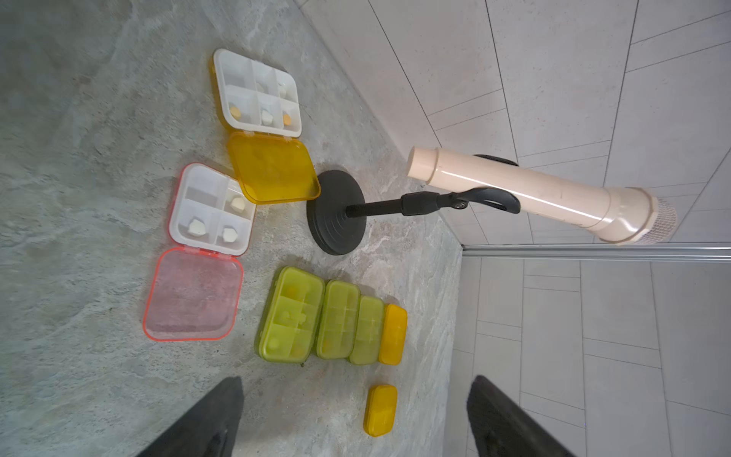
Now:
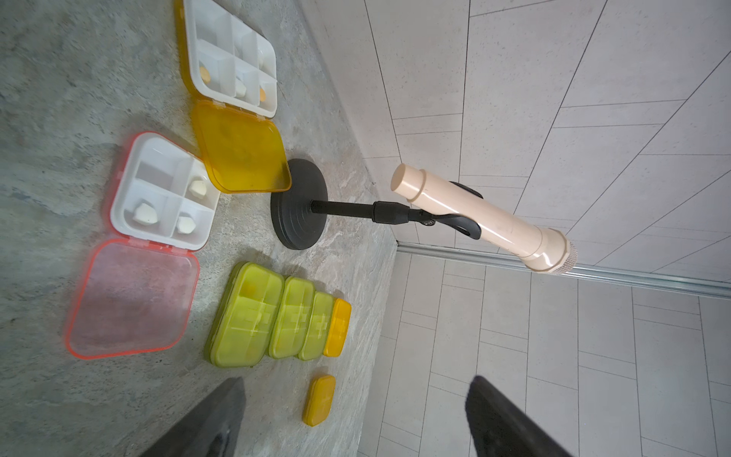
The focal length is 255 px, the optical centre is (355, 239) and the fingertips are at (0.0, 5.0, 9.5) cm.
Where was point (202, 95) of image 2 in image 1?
[234, 128]
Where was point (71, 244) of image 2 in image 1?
[146, 253]
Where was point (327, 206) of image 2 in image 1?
[359, 209]
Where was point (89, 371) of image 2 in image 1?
[163, 353]
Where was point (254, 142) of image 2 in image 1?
[285, 160]
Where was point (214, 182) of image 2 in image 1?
[247, 196]
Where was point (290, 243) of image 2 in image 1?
[329, 248]
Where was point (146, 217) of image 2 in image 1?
[197, 230]
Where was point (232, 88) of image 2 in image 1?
[258, 118]
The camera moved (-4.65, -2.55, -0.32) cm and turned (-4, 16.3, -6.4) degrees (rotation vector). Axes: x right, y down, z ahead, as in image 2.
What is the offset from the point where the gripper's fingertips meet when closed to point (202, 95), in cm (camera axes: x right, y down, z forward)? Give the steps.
Match in image 1: (234, 128)
Lens distortion: small
With the camera's turn undone = (234, 128) rotated by (4, -16.3, 6.4) degrees = (139, 59)
Shift in x = 139 - 202 = -63 px
Pixels from centre = 139 - 355 = -216 px
Depth = (focal length * move right - pixels from centre * move ahead) / shift = (255 * (-4.65) - (-216) * (-0.32)) / (-63) = (-1185.75 - 69.12) / (-63) = -1254.87 / (-63) = 19.9 cm
Right of the camera: about -11.8 cm
Down from the camera: about -10.5 cm
Offset = (right, down, depth) - fingertips = (-11.8, -10.5, 19.9) - (0.0, 5.0, 9.5) = (-11.8, -15.5, 10.4) cm
Between the fingers? no
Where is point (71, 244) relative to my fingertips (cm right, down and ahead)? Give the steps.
Match in image 1: (146, 253)
Lens distortion: small
With the camera's turn undone = (146, 253) rotated by (4, -16.3, 6.4) degrees = (-18, 200)
Shift in x = -18 - 71 = -89 px
Pixels from centre = -18 - 355 = -373 px
Depth = (focal length * move right - pixels from centre * move ahead) / shift = (255 * (-4.65) - (-373) * (-0.32)) / (-89) = (-1185.75 - 119.36) / (-89) = -1305.11 / (-89) = 14.7 cm
Right of the camera = (x - centre x) * depth / focal length = (71 - 355) * 14.7 / 255 = -16.4 cm
Down from the camera = (y - centre y) * depth / focal length = (244 - 239) * 14.7 / 255 = 0.3 cm
Offset = (right, down, depth) - fingertips = (-16.4, 0.3, 14.7) - (0.0, 5.0, 9.5) = (-16.4, -4.7, 5.2) cm
Between the fingers? no
